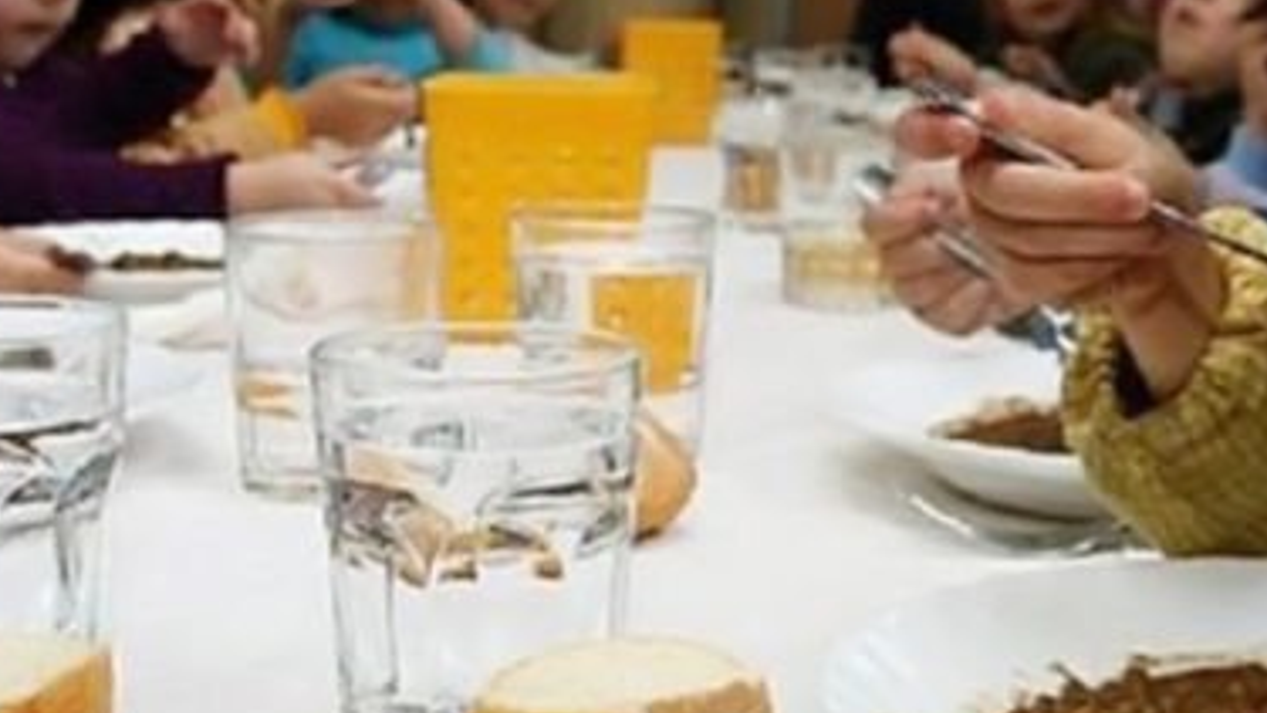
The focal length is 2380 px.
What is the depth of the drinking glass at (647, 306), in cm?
110.4
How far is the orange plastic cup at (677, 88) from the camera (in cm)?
297.5
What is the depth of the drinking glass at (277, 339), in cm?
107.4
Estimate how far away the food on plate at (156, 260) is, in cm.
164.2
